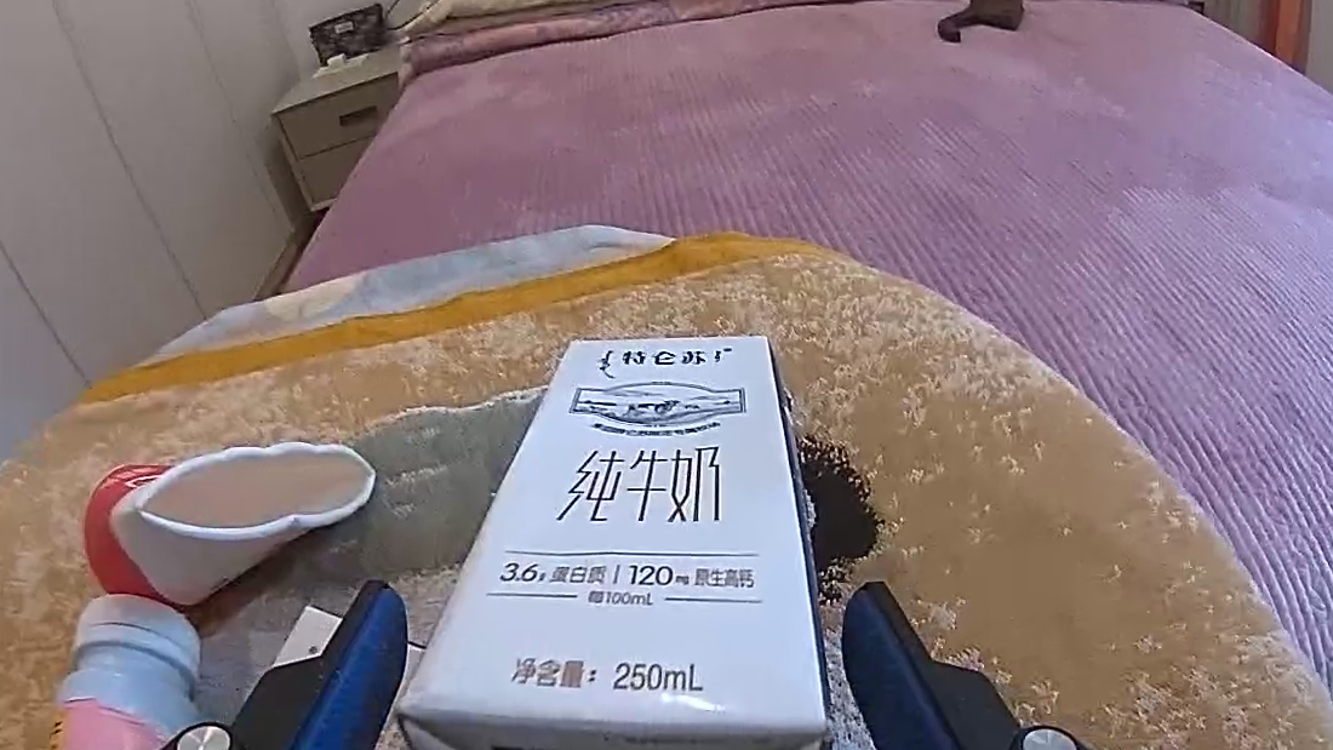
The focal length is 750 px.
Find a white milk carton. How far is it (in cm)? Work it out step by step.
Position in the image: (634, 572)
Edge pixels: (445, 609), (817, 602)
Size in pixels = sqrt((817 - 445)^2 + (609 - 602)^2) = 372 px
Actual size: about 5.2 cm
Depth = focal length * actual size / size in pixels = 750 * 5.2 / 372 = 10.5 cm
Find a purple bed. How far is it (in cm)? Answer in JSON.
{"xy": [997, 172], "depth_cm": 67.8}
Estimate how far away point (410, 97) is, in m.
1.191
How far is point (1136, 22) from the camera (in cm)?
104.1
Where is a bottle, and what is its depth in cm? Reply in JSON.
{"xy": [131, 681], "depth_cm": 15.1}
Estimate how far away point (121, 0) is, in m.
1.169
